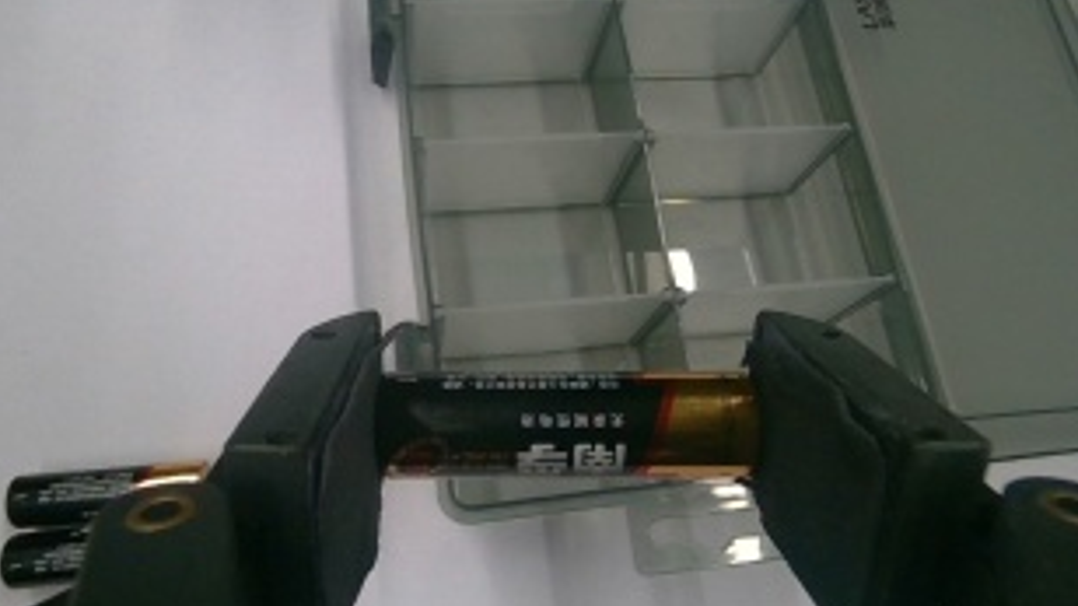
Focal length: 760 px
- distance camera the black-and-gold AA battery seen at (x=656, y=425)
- about 84 mm
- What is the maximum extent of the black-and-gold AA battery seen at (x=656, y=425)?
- about 42 mm
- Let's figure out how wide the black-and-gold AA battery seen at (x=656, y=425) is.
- about 10 mm
